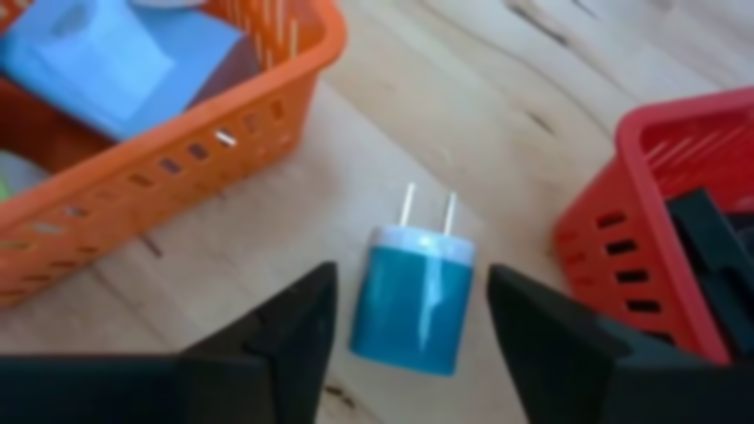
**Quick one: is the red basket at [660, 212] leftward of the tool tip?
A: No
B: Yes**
A

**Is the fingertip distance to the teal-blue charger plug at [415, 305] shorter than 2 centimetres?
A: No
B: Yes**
B

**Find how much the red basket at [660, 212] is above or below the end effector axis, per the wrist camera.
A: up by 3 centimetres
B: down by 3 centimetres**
A

